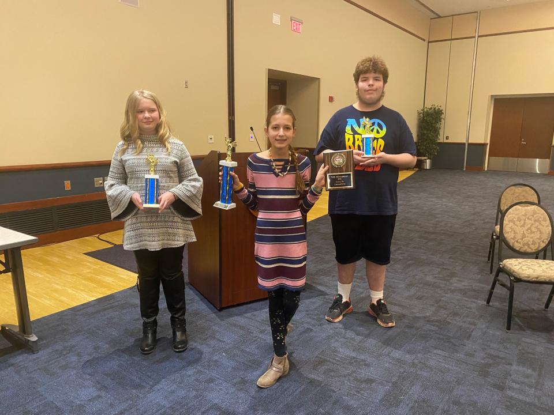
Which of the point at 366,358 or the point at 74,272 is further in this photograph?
the point at 74,272

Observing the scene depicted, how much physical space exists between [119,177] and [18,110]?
2637 mm

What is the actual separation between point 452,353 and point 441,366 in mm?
175

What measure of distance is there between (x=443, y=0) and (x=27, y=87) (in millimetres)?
10608

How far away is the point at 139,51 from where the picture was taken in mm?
4773

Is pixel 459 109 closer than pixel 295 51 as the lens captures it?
No

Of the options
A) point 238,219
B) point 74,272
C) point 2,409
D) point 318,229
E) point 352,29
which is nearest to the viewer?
point 2,409

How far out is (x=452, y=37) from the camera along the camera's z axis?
12.1 meters

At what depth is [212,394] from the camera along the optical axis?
1.83 meters

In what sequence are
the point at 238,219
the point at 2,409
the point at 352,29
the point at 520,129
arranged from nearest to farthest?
the point at 2,409
the point at 238,219
the point at 352,29
the point at 520,129

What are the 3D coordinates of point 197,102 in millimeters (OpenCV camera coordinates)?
(-1108, -1470, 5559)

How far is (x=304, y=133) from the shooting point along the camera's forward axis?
28.0 ft

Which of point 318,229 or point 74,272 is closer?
point 74,272

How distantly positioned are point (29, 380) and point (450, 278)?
3.05m

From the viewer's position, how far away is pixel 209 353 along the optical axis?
2.17m

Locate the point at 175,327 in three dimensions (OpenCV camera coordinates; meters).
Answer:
(-0.58, 0.68, 2.25)

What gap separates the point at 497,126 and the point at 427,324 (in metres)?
11.4

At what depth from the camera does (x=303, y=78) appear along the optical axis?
791 centimetres

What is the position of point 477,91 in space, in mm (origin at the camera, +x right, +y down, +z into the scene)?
(5922, -3417, 11758)

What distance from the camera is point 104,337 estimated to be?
2.33 m

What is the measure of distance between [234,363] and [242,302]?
715 millimetres

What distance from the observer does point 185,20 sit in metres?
5.24

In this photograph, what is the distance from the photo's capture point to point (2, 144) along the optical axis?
380cm
